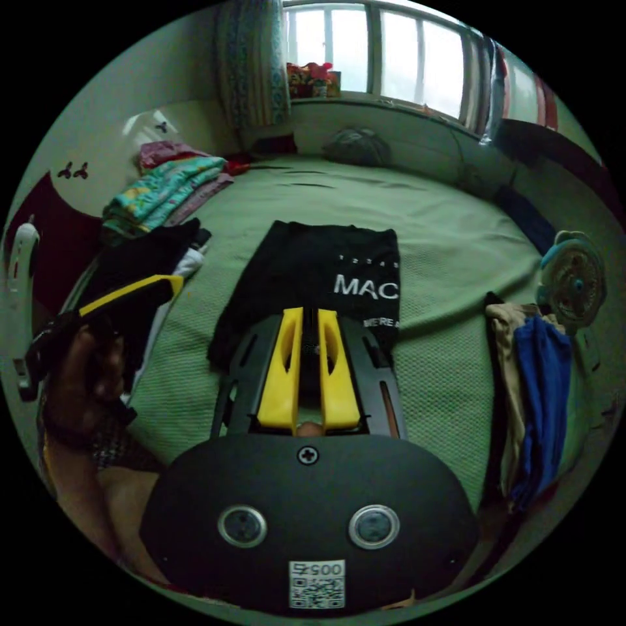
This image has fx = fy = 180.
Operator: How big is the depth gap between the surface at x=365, y=232 and the surface at x=369, y=324 (centimetres)? Number only.
Robot: 11.0
Operator: Would you say the surface at x=329, y=227 or the surface at x=355, y=271 is farther from the camera?
Robot: surface at x=329, y=227
Operator: How far into the scene is the surface at x=250, y=218, counting from the camera (centimetres)? Number only.
Robot: 45.3
Operator: Which is at a greater distance from the camera, the surface at x=260, y=263 or the surface at x=372, y=396?
Robot: surface at x=260, y=263
Operator: How far do you reckon the surface at x=329, y=227 is from the surface at x=260, y=263 (centimetres)? Number only.
Robot: 17.1
Operator: Not the pixel distance, the real one: how far is the surface at x=250, y=218 from the surface at x=372, y=396 (centimetres)? Number only.
Robot: 53.7
